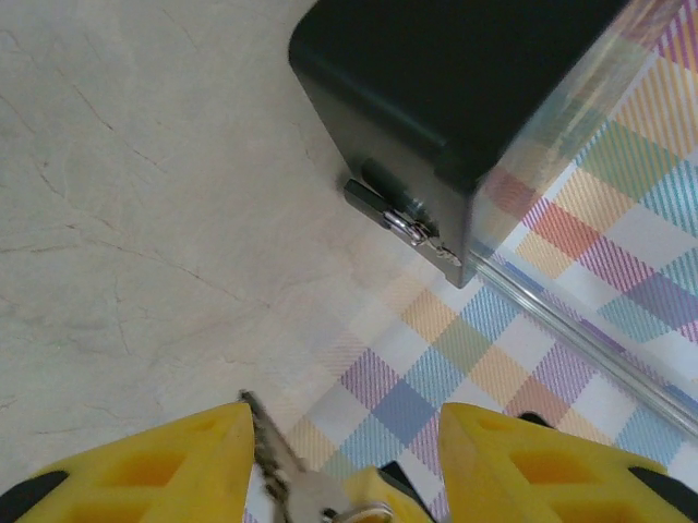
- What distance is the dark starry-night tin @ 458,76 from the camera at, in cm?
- 12.8 centimetres
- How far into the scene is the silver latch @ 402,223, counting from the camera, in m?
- 0.240 metres
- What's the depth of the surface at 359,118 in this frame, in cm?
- 15.2 centimetres
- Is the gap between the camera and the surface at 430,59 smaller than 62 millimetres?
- no
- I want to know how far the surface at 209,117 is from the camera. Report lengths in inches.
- 5.8 inches
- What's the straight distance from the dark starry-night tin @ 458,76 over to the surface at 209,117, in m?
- 0.084 metres
